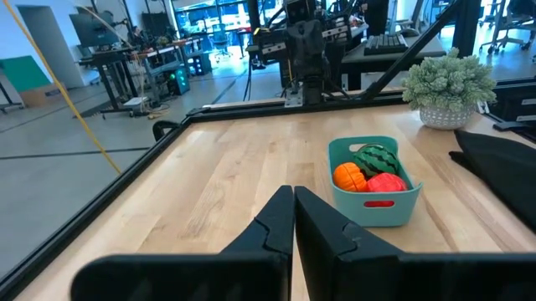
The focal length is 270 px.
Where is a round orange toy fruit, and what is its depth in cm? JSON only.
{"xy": [348, 178], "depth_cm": 35.9}
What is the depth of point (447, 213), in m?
0.334
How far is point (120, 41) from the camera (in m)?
3.680
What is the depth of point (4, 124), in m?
4.670
